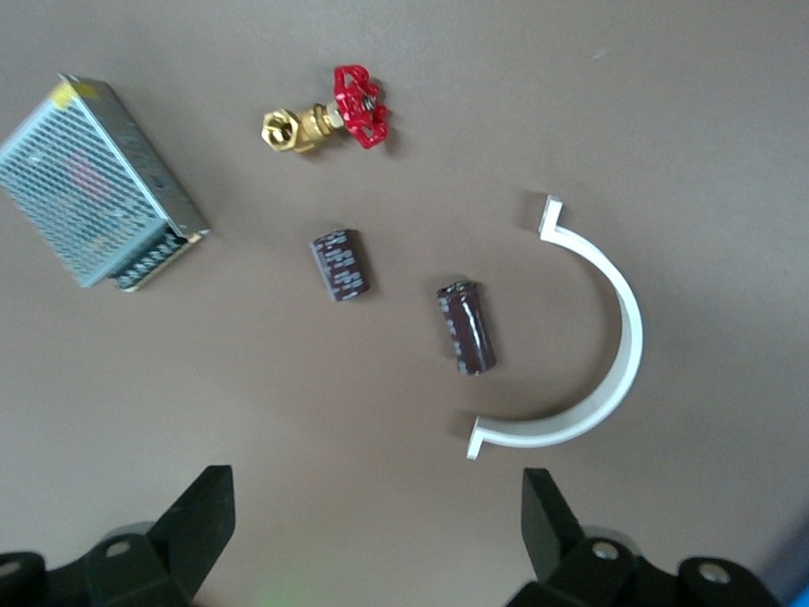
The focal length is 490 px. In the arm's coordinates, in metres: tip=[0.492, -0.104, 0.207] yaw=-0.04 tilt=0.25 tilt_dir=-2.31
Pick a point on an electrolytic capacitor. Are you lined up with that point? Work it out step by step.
Electrolytic capacitor: at (459, 300)
Where the gripper would land: (442, 312)
Gap right in the image: about 0.014 m
Gap up in the image: about 0.017 m
Image right, in the arm's axes = (cos(yaw), sin(yaw)) = (cos(-0.04), sin(-0.04)) = (0.999, -0.040)
Image up, in the arm's axes = (-sin(yaw), cos(yaw)) = (0.040, 0.999)
Move = gap right * image right + gap up * image up = 0.014 * (0.999, -0.040) + 0.017 * (0.040, 0.999) = (0.015, 0.016) m
Target = tip + move = (0.492, -0.104) + (0.015, 0.016) = (0.507, -0.088) m
Distance to move = sqrt(0.015^2 + 0.016^2) = 0.022 m
Lined up (within 0.02 m)? 0.022 >= 0.02, so no
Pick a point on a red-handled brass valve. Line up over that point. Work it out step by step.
Red-handled brass valve: at (358, 110)
Where the gripper would land: (442, 312)
Gap right in the image: about -0.046 m
Gap up in the image: about 0.138 m
Image right, in the arm's axes = (cos(yaw), sin(yaw)) = (cos(-0.04), sin(-0.04)) = (0.999, -0.040)
Image up, in the arm's axes = (-sin(yaw), cos(yaw)) = (0.040, 0.999)
Move = gap right * image right + gap up * image up = -0.046 * (0.999, -0.040) + 0.138 * (0.040, 0.999) = (-0.040, 0.140) m
Target = tip + move = (0.492, -0.104) + (-0.040, 0.140) = (0.452, 0.036) m
Distance to move = sqrt((-0.040)^2 + 0.140^2) = 0.146 m
Lined up to begin with (within 0.02 m)? 0.146 >= 0.02, so no
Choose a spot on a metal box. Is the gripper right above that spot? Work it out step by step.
Metal box: at (82, 171)
Where the gripper would land: (442, 312)
Gap right in the image: about -0.254 m
Gap up in the image: about 0.107 m
Image right, in the arm's axes = (cos(yaw), sin(yaw)) = (cos(-0.04), sin(-0.04)) = (0.999, -0.040)
Image up, in the arm's axes = (-sin(yaw), cos(yaw)) = (0.040, 0.999)
Move = gap right * image right + gap up * image up = -0.254 * (0.999, -0.040) + 0.107 * (0.040, 0.999) = (-0.249, 0.117) m
Target = tip + move = (0.492, -0.104) + (-0.249, 0.117) = (0.243, 0.013) m
Distance to move = sqrt((-0.249)^2 + 0.117^2) = 0.275 m
Lined up (within 0.02 m)? 0.275 >= 0.02, so no
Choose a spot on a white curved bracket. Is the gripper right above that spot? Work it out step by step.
White curved bracket: at (551, 430)
Where the gripper would land: (442, 312)
Gap right in the image: about 0.083 m
Gap up in the image: about -0.083 m
Image right, in the arm's axes = (cos(yaw), sin(yaw)) = (cos(-0.04), sin(-0.04)) = (0.999, -0.040)
Image up, in the arm's axes = (-sin(yaw), cos(yaw)) = (0.040, 0.999)
Move = gap right * image right + gap up * image up = 0.083 * (0.999, -0.040) + (-0.083) * (0.040, 0.999) = (0.080, -0.086) m
Target = tip + move = (0.492, -0.104) + (0.080, -0.086) = (0.572, -0.190) m
Distance to move = sqrt(0.080^2 + (-0.086)^2) = 0.117 m
Lined up (within 0.02 m)? 0.117 >= 0.02, so no
